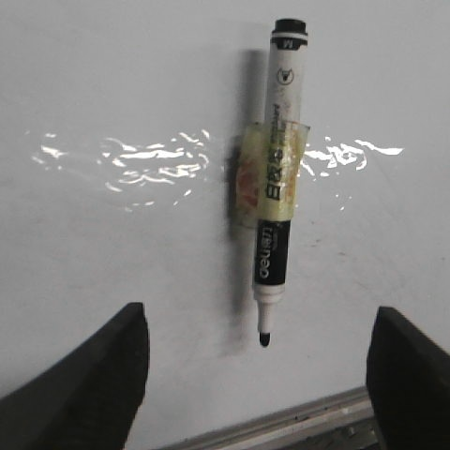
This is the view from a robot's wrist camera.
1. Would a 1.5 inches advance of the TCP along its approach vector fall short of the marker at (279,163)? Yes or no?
yes
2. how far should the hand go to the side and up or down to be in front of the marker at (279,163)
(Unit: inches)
That's 0.3 inches right and 1.1 inches up.
